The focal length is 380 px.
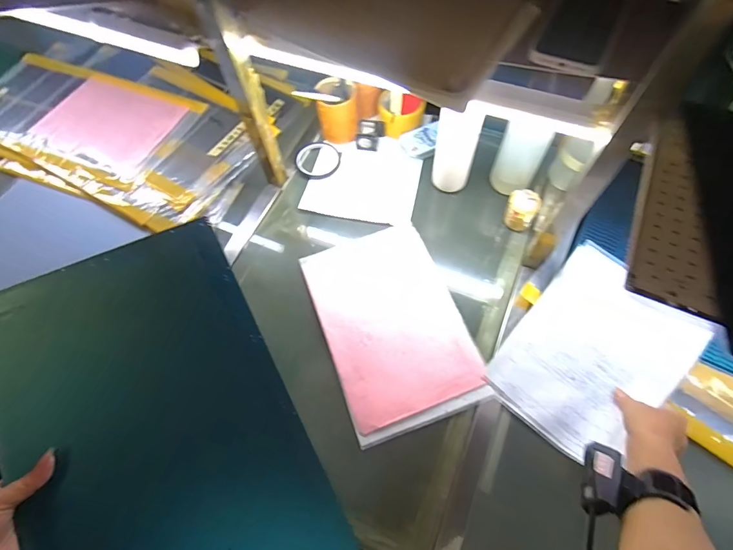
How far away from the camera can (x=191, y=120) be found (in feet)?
2.696

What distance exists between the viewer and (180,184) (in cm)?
74.9

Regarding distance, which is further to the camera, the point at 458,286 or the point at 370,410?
the point at 458,286

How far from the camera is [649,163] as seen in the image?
13.83 inches

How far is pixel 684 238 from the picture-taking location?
0.316 m

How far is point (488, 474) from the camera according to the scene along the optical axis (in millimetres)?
533

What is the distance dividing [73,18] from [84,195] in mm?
352

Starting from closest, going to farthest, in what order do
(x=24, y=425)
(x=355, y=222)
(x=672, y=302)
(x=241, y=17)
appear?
(x=672, y=302) → (x=24, y=425) → (x=241, y=17) → (x=355, y=222)

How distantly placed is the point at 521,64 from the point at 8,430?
2.349ft

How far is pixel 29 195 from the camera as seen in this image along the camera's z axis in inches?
30.83

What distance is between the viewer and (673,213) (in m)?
0.327

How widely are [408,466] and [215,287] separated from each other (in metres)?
0.365

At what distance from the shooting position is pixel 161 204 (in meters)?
0.732

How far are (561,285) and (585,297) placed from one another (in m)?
0.043

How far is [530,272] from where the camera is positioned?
64.0 cm

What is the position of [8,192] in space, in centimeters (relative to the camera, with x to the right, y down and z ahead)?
(-74.0, -17.0, 79.0)

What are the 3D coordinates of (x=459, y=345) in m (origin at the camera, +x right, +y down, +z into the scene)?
(0.146, 0.110, 0.597)

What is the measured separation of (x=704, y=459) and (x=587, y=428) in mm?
184

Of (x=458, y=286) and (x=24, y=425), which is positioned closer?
(x=24, y=425)

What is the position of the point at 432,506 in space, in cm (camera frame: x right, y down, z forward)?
(8.9, 31.0, 51.3)

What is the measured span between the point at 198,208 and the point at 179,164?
115mm

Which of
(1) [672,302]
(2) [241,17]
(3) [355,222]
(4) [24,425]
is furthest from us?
(3) [355,222]

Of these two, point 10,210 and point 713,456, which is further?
point 10,210
